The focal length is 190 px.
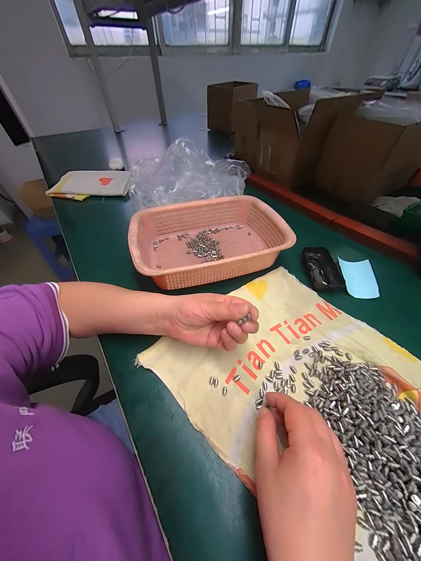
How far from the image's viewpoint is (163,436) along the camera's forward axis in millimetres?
224

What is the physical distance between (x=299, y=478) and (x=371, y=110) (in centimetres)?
74.7

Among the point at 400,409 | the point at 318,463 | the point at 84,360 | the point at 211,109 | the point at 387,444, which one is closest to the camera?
the point at 318,463

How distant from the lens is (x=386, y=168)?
50.1 centimetres

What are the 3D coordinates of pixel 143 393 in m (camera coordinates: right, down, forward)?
(-0.087, 0.147, 0.251)

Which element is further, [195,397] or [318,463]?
[195,397]

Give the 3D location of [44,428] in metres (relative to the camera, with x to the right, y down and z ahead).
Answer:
(-0.163, 0.145, 0.189)

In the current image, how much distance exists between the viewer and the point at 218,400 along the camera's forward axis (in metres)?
0.249

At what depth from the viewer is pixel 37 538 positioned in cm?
14.5

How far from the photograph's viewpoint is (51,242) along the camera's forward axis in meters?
1.424

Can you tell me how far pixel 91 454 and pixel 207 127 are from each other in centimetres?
146.3

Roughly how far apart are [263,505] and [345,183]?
717 millimetres

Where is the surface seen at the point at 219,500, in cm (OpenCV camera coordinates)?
(0.9, 21.8, 19.1)

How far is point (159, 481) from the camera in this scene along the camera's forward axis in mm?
201

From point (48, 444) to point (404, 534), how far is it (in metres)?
0.339

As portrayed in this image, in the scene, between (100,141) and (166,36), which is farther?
(166,36)

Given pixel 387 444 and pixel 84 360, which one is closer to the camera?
pixel 387 444

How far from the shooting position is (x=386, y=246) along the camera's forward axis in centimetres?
42.1

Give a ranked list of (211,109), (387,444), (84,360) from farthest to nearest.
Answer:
(211,109) > (84,360) > (387,444)

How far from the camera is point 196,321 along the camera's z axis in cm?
23.2

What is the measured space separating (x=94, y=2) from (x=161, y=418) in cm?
153.8

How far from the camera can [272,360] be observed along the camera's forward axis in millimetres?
279

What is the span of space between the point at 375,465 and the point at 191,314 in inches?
9.86
